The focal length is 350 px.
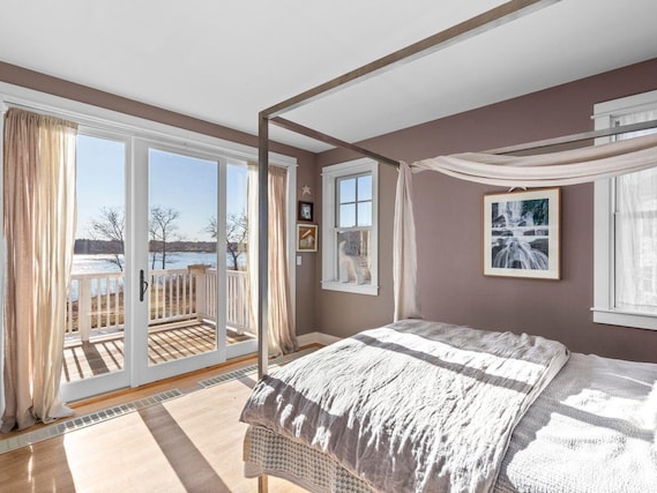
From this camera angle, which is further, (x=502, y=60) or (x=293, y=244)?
(x=293, y=244)

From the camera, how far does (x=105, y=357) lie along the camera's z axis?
3.03 m

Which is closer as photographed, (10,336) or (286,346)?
(10,336)

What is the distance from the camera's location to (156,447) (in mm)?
2230

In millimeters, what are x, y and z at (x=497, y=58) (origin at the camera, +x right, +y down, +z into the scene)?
(1130, -1260, 2331)

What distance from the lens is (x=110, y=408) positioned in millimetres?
2725

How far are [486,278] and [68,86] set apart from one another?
3762 millimetres

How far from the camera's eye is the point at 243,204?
395cm

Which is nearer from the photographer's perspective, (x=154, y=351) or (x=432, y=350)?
(x=432, y=350)

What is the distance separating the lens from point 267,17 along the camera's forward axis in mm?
1954

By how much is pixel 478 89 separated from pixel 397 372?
7.63 feet

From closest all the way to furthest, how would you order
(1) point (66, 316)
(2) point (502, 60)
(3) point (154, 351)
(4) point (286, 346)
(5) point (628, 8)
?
(5) point (628, 8), (2) point (502, 60), (1) point (66, 316), (3) point (154, 351), (4) point (286, 346)

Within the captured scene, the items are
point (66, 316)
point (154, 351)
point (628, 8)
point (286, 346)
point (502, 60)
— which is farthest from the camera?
point (286, 346)

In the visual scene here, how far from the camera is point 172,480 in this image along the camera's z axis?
192cm

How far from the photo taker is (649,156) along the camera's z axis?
5.95 feet

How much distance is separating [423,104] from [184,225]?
253cm

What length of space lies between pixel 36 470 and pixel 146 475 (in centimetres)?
65

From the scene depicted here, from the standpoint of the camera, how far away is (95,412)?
266 centimetres

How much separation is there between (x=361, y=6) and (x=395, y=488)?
2.19 m

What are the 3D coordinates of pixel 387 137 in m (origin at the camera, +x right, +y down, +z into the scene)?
(0.66, -1.22, 3.90)

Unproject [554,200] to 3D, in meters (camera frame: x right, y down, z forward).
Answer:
(1.76, -0.36, 2.70)

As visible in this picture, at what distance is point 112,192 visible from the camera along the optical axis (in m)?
3.01

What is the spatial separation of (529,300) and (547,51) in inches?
72.0
